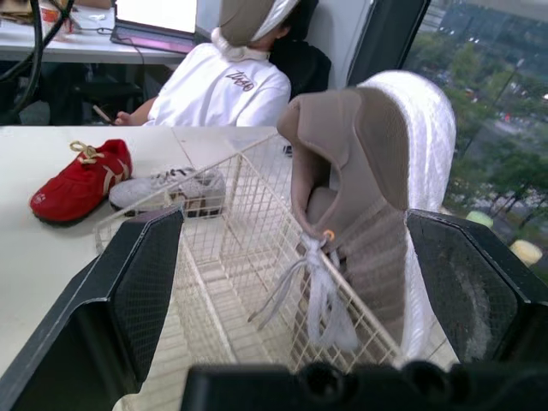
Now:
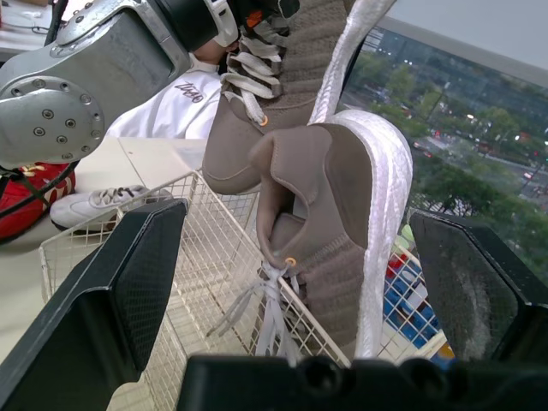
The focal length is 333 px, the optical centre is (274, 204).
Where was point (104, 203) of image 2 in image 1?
[159, 183]
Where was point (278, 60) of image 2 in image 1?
moved
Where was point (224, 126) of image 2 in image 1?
moved
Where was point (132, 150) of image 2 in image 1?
[185, 138]
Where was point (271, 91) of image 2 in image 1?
moved
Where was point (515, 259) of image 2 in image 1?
on the gripper
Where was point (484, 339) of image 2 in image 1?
on the gripper
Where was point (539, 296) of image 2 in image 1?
on the gripper
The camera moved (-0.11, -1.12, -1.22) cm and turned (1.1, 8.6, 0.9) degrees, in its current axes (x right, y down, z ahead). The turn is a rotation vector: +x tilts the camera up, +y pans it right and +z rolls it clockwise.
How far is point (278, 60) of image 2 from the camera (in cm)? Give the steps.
In image 1: it moved, so can't triangulate
Estimated depth ≈ 22.2 cm
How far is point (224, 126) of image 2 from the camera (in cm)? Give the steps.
In image 1: it moved, so can't triangulate
Estimated depth ≈ 25.9 cm
